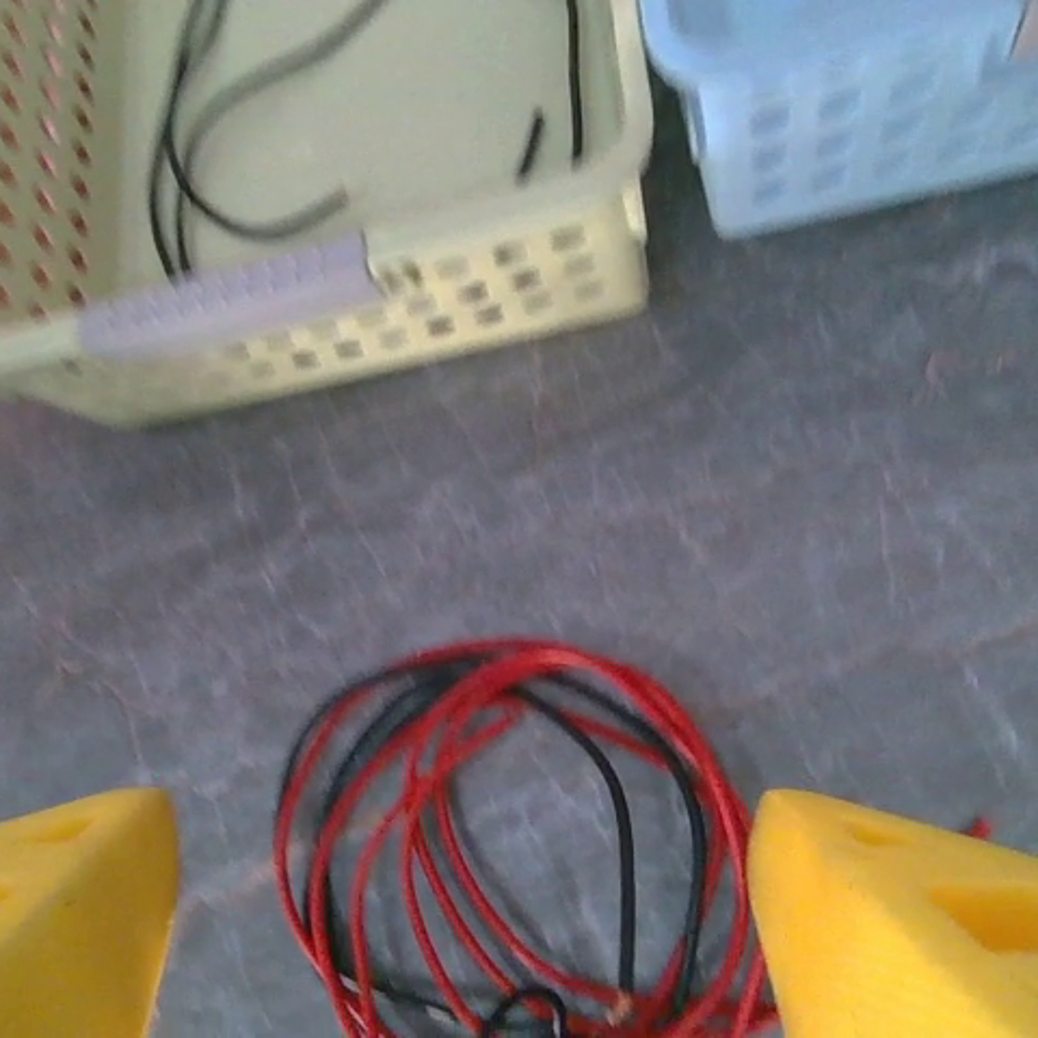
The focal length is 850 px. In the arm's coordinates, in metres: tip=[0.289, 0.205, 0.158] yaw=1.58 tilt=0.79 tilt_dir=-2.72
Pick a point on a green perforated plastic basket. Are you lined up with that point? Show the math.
Green perforated plastic basket: pixel (496, 282)
Going straight down, the gripper lands at: (664, 772)
Error right in the picture ≈ -0.029 m
Error up in the picture ≈ 0.123 m
Picture right, in the arm's axes = (cos(yaw), sin(yaw)) = (cos(1.58), sin(1.58)) = (-0.009, 1.000)
Picture up, in the arm's axes = (-sin(yaw), cos(yaw)) = (-1.000, -0.009)
Move = error right × picture right + error up × picture up = -0.029 × (-0.009, 1.000) + 0.123 × (-1.000, -0.009) = (-0.123, -0.030) m
Goal = tip + move = (0.289, 0.205) + (-0.123, -0.030) = (0.166, 0.175) m
Distance to move = √((-0.123)² + (-0.030)²) = 0.127 m
Lined up (within 0.02 m)? 0.127 ≥ 0.02, so no
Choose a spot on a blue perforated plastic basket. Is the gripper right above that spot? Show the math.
Blue perforated plastic basket: pixel (844, 130)
Going straight down, the gripper lands at: (664, 772)
Error right in the picture ≈ 0.056 m
Error up in the picture ≈ 0.140 m
Picture right, in the arm's axes = (cos(yaw), sin(yaw)) = (cos(1.58), sin(1.58)) = (-0.009, 1.000)
Picture up, in the arm's axes = (-sin(yaw), cos(yaw)) = (-1.000, -0.009)
Move = error right × picture right + error up × picture up = 0.056 × (-0.009, 1.000) + 0.140 × (-1.000, -0.009) = (-0.141, 0.055) m
Goal = tip + move = (0.289, 0.205) + (-0.141, 0.055) = (0.148, 0.260) m
Distance to move = √((-0.141)² + 0.055²) = 0.151 m
Lined up (within 0.02 m)? 0.151 ≥ 0.02, so no
